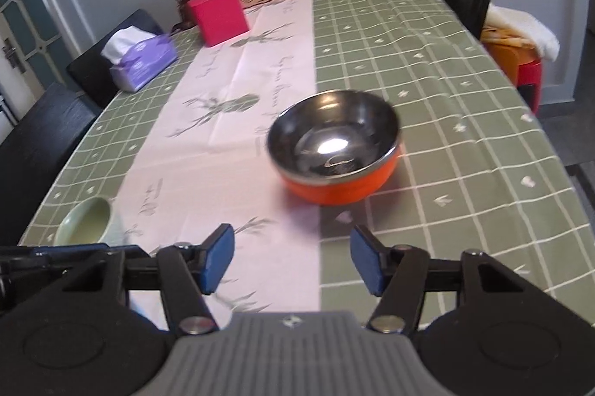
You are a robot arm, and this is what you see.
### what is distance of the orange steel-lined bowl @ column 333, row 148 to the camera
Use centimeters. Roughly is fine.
approx. 33 cm

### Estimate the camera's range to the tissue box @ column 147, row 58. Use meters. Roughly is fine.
approx. 0.71 m

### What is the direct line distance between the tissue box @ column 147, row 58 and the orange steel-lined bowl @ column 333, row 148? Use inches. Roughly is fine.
approx. 23 in

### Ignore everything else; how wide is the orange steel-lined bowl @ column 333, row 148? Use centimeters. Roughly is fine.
approx. 12 cm

